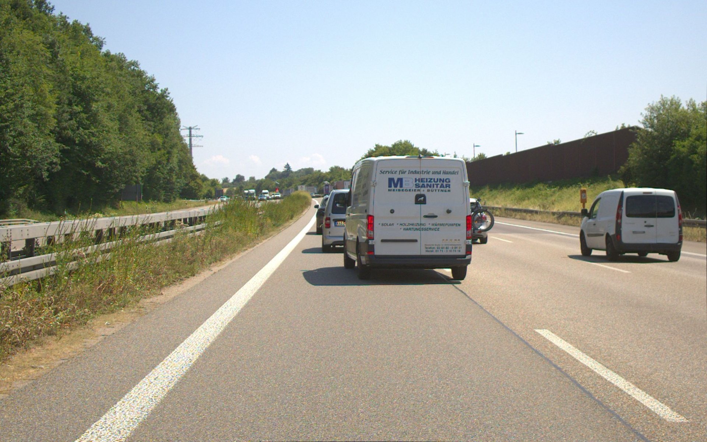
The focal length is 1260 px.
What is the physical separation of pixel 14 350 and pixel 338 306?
6729mm

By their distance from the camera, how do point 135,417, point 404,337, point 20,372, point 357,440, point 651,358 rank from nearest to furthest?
point 357,440, point 135,417, point 20,372, point 651,358, point 404,337

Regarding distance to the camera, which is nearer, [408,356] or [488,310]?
[408,356]

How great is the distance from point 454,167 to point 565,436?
1345 centimetres

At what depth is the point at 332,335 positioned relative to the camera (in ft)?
47.1

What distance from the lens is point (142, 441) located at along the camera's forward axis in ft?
26.6

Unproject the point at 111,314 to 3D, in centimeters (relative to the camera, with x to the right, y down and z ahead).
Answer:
(-306, 123, 1606)

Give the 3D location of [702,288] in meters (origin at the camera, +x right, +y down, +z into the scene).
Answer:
(6.07, 1.24, 21.81)

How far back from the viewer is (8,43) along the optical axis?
79.2m

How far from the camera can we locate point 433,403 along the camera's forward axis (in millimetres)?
9690

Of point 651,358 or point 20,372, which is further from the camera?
point 651,358

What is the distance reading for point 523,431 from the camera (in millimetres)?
8439

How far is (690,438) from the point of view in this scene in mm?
8220

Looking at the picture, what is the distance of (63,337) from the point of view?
13.9m

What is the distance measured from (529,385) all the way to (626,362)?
6.10 ft

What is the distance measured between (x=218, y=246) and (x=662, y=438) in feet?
76.5

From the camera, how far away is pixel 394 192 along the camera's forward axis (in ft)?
70.5

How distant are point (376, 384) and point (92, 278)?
27.5ft

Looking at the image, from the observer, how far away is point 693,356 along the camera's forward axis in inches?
494

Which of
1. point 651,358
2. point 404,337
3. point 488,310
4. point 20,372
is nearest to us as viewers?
point 20,372

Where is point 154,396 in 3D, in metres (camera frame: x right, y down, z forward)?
(-1.54, 1.40, 9.85)

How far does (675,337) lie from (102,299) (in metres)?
7.24
